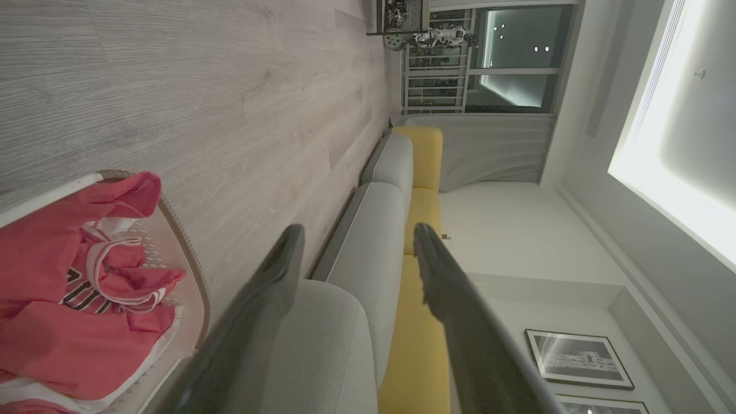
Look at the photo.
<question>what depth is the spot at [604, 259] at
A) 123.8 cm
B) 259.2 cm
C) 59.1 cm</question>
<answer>B) 259.2 cm</answer>
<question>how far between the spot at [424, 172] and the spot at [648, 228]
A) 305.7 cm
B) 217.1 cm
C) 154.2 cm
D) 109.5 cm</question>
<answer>B) 217.1 cm</answer>
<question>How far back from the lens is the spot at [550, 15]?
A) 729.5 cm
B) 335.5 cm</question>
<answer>B) 335.5 cm</answer>
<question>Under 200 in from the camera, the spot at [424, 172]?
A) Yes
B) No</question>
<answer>A) Yes</answer>
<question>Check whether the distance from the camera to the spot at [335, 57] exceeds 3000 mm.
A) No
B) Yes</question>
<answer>A) No</answer>
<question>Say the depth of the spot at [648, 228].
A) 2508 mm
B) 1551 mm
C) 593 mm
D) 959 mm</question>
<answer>A) 2508 mm</answer>
